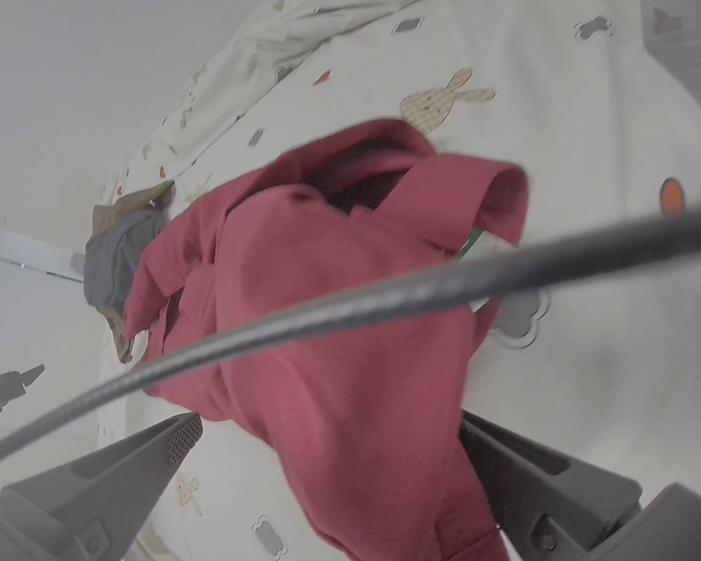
Is the camera more than 21 centimeters away from the spot at pixel (x=157, y=260)?
1) Yes
2) No
=> 1) Yes
For this image, determine the depth of the spot at pixel (x=88, y=287).
1) 427.7 centimeters
2) 44.4 centimeters
3) 94.5 centimeters
4) 201.1 centimeters
=> 2) 44.4 centimeters
Depth-wise, which is further back, the spot at pixel (x=168, y=126) or the spot at pixel (x=123, y=205)?
1) the spot at pixel (x=123, y=205)
2) the spot at pixel (x=168, y=126)
=> 2) the spot at pixel (x=168, y=126)
Distance of the spot at pixel (x=336, y=120) from the lens?
1) 125.4 centimeters
2) 27.0 centimeters
3) 270.4 centimeters
4) 58.2 centimeters
=> 2) 27.0 centimeters
What's the distance to the spot at pixel (x=170, y=435) from the camera position?
1) 6.3 centimeters
2) 12.5 centimeters
=> 1) 6.3 centimeters
Report the depth value at the spot at pixel (x=131, y=188).
1) 77.9 centimeters
2) 139.9 centimeters
3) 43.4 centimeters
=> 1) 77.9 centimeters
How far is the spot at pixel (x=88, y=287) away from the spot at pixel (x=131, y=188)?
1) 55.8 centimeters
2) 120.2 centimeters
3) 258.8 centimeters
=> 1) 55.8 centimeters
